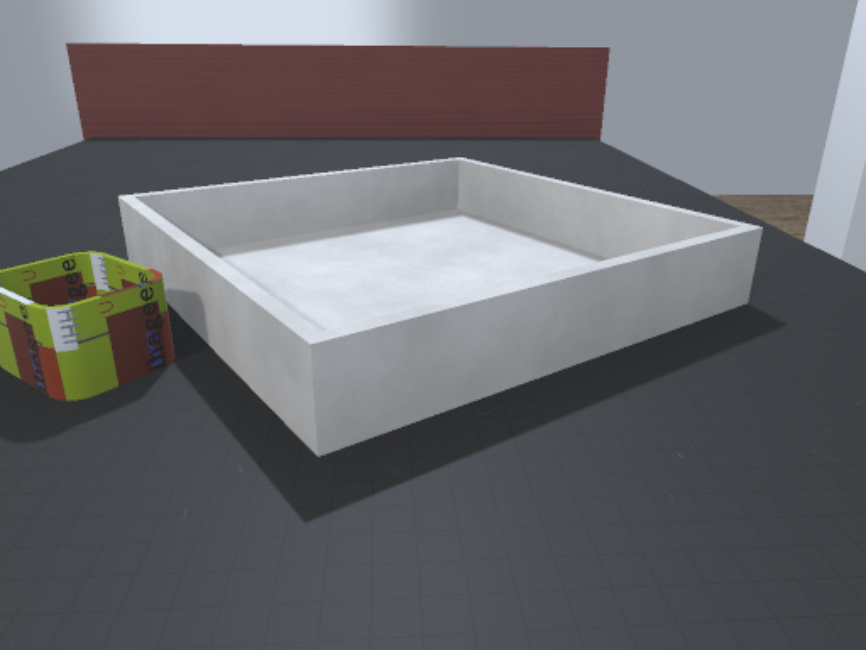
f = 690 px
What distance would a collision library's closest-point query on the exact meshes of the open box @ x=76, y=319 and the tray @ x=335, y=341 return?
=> 0.017 m.
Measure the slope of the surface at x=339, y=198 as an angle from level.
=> 90 deg.
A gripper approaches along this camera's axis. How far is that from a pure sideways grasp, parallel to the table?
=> 23 deg.
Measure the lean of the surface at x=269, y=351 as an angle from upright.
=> 0 deg.
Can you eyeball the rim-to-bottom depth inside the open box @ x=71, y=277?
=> 0.037 m.
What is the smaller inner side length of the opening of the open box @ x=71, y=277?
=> 0.049 m.
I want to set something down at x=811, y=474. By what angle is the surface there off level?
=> 0 deg.
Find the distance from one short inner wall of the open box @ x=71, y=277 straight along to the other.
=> 0.061 m.
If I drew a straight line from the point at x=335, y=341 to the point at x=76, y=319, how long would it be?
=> 0.113 m.
